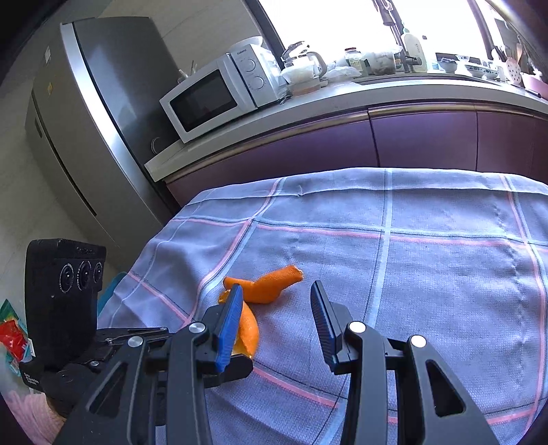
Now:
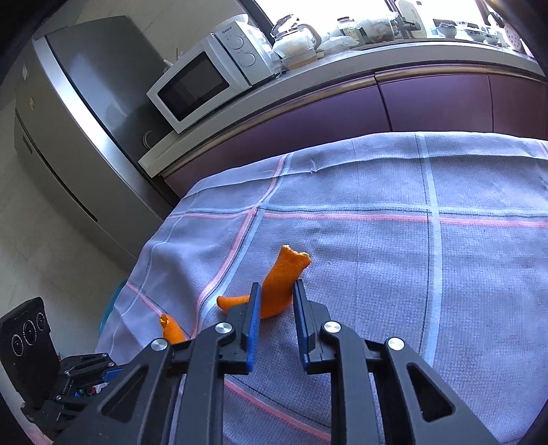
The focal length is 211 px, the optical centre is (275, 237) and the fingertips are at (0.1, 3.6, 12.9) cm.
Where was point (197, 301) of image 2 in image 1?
[198, 286]
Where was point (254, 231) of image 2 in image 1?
[248, 238]
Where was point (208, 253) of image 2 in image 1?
[208, 251]
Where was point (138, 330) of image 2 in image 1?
[141, 311]
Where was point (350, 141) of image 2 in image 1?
[332, 172]
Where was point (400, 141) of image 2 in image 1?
[371, 175]
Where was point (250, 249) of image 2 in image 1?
[244, 250]
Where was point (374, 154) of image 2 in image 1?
[348, 185]
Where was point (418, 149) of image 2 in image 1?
[385, 183]
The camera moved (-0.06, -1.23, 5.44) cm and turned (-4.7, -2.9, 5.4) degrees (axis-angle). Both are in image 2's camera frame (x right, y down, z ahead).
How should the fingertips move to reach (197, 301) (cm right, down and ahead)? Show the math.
In image 1: (198, 286)
Lens distortion: small
Without the rotation = (198, 286) rotated by (4.7, 2.9, -5.4) degrees = (215, 274)
Parallax in y = 274 - 301 = -27 px
Pixels from centre = 274 - 237 = 37 px
Depth = (focal length · move down - pixels from centre · move ahead) / parallax = (211 · (-1.23) - 37 · 5.44) / (-27) = (-259.53 - 201.28) / (-27) = -460.81 / (-27) = 17.1 cm
Right of the camera ≈ -6.9 cm
Down from the camera ≈ 5.6 cm
Offset = (right, down, depth) - fingertips = (-6.9, 5.6, 17.1) - (0.1, 3.6, 12.9) = (-7.0, 2.0, 4.2) cm
Would closing now pinch that exact spot? no
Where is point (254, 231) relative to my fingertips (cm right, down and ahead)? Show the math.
In image 1: (248, 238)
Lens distortion: small
Without the rotation = (248, 238) rotated by (4.7, 2.9, -5.4) degrees = (258, 223)
Parallax in y = 223 - 231 = -8 px, too small to triangulate
Depth by eye ≈ 20.0 cm
Right of the camera = (x - centre x) · depth / focal length = (254 - 275) · 20.0 / 211 = -2.0 cm
Down from the camera = (y - centre y) · depth / focal length = (231 - 237) · 20.0 / 211 = -0.6 cm
Offset = (right, down, depth) - fingertips = (-2.0, -0.6, 20.0) - (0.1, 3.6, 12.9) = (-2.1, -4.2, 7.1) cm
Would closing now pinch that exact spot? no
